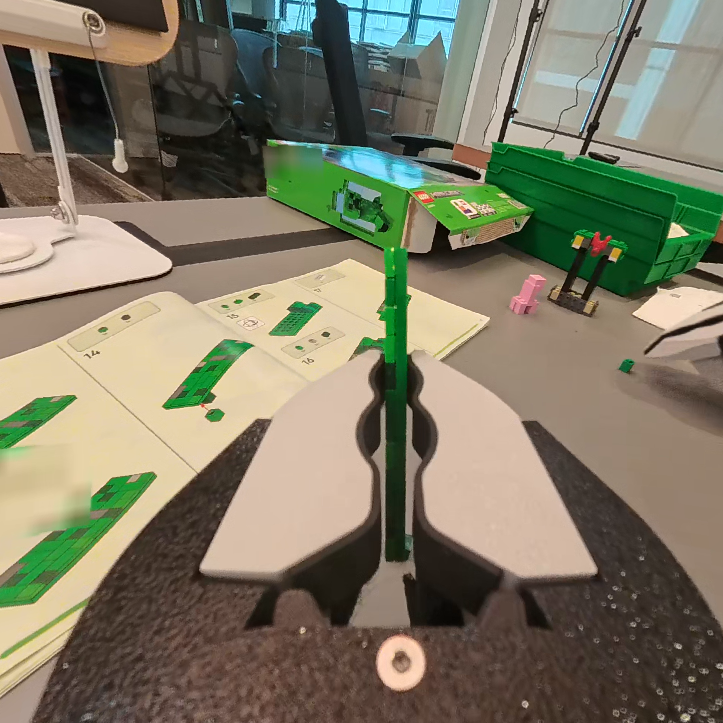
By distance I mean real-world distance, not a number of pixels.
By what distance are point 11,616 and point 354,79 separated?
1.511 meters

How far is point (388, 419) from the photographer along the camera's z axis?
0.413 feet

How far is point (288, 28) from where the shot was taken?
4482 mm

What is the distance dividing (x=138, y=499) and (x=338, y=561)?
15.6 centimetres

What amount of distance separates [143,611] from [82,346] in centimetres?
25.3

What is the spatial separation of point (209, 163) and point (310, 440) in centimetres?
328.2

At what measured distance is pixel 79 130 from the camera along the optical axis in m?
3.371

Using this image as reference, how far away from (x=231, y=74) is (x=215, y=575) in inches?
157.49

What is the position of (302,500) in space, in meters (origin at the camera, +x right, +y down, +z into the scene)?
(-0.010, 0.027, 0.075)

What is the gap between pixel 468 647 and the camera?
0.157 ft

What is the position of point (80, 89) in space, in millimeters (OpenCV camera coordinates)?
(-2028, -1972, 3295)

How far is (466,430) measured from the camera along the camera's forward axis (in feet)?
0.296

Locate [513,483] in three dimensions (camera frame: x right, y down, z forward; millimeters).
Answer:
(30, 24, 76)

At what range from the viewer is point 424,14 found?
408.6 cm

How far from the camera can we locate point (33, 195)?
2451 mm

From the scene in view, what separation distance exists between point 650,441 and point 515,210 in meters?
0.385

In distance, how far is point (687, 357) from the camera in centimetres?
30.3

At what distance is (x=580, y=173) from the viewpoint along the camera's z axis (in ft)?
1.686
